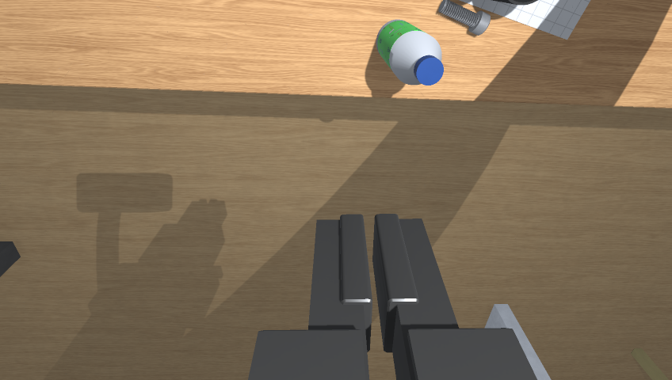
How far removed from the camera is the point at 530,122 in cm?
166.0

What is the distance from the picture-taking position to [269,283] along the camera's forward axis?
211.6 cm

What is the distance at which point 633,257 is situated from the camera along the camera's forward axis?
7.059 ft

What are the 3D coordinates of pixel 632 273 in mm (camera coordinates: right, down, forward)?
(1835, 517, 2223)

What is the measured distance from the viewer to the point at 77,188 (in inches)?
68.01

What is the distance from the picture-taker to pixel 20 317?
2164 mm

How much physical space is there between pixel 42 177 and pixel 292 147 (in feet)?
3.879

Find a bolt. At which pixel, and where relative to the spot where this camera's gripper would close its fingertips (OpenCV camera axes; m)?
[466,17], offset (0.179, -0.270, 0.399)

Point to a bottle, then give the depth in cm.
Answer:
[410,53], 41.6 cm

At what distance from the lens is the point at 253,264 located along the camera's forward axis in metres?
2.033

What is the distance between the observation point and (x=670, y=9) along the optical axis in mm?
556

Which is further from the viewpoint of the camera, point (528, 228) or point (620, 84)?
point (528, 228)

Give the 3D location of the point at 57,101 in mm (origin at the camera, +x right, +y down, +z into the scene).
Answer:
(-1168, -370, 1508)

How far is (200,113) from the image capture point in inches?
61.57

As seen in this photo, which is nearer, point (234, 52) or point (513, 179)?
point (234, 52)

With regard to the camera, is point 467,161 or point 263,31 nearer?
point 263,31

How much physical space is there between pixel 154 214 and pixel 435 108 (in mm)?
1466

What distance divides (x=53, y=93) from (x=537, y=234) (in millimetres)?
2452

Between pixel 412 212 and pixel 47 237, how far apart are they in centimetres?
191.0
